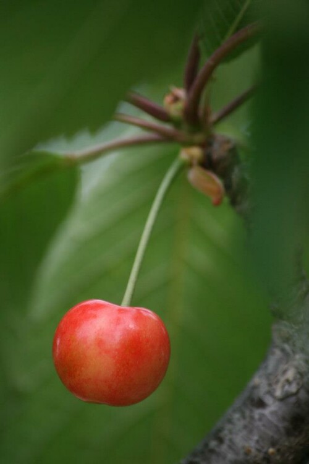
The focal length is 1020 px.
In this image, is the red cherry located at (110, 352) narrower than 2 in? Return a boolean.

True

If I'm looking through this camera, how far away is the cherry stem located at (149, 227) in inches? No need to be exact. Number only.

8

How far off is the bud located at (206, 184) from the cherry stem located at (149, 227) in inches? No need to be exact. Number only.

1

